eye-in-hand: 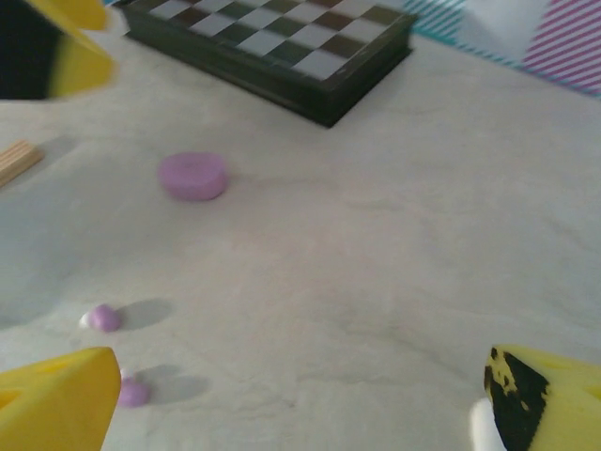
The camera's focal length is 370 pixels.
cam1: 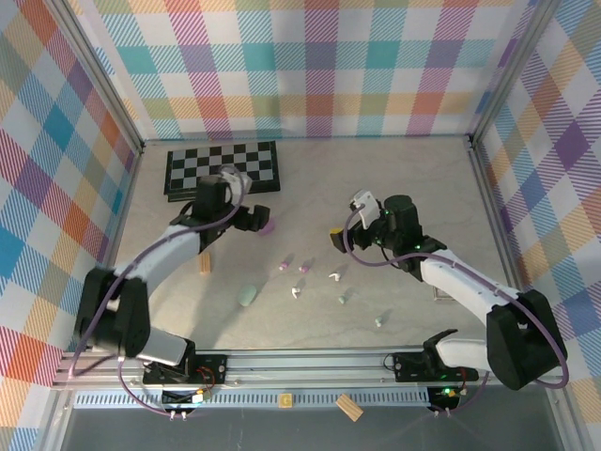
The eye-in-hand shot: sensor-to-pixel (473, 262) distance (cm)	27.9
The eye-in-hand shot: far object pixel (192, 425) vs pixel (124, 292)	pixel (124, 292)
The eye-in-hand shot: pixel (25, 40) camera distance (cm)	17.2
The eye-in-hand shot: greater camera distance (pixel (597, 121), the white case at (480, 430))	pixel (597, 121)
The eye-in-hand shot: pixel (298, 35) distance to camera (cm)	40.9
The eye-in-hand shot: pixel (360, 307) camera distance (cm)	26.4
